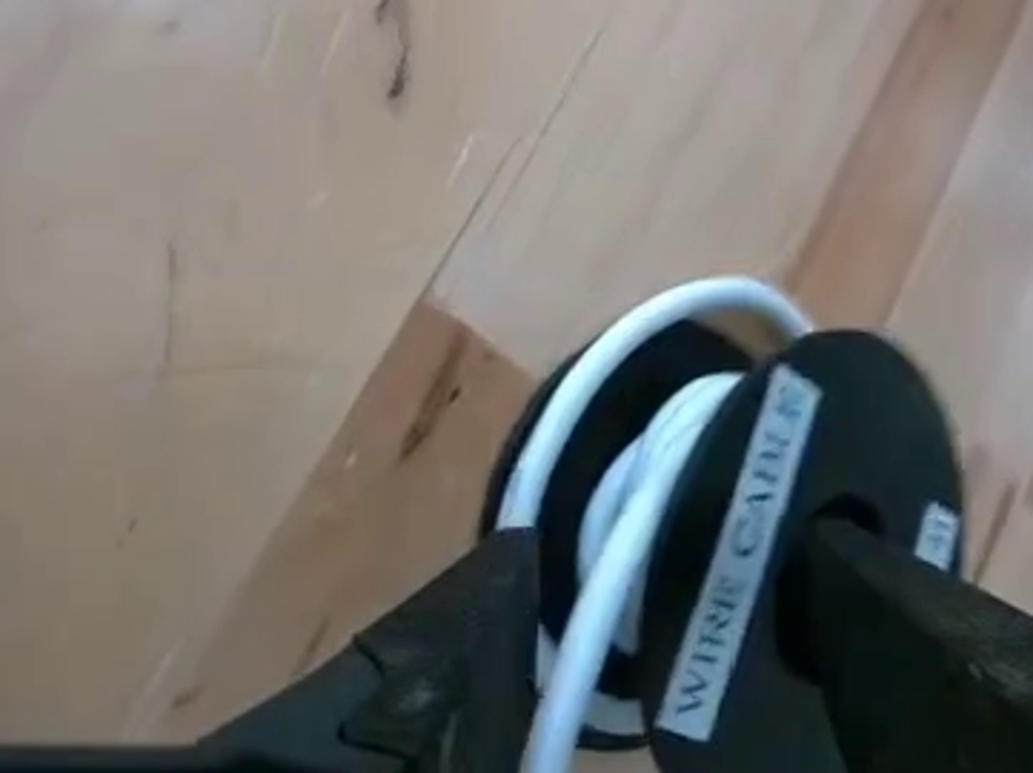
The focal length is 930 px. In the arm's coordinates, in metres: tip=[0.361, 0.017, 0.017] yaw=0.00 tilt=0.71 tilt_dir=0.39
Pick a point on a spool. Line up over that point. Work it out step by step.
Spool: pixel (765, 591)
Spot straight below the gripper: (663, 558)
Offset right in the picture ≈ 0.010 m
Offset up in the picture ≈ -0.004 m
Picture right, in the arm's axes = (cos(yaw), sin(yaw)) = (cos(0.00), sin(0.00)) = (1.000, 0.000)
Picture up, in the arm's axes = (-sin(yaw), cos(yaw)) = (0.000, 1.000)
Move = offset right × picture right + offset up × picture up = 0.010 × (1.000, 0.000) + (-0.004) × (0.000, 1.000) = (0.010, -0.004) m
New position = tip + move = (0.361, 0.017) + (0.010, -0.004) = (0.371, 0.013) m
Length of the move = √(0.010² + (-0.004)²) = 0.011 m
Lined up before the move (within 0.02 m)? 0.011 < 0.02, so yes
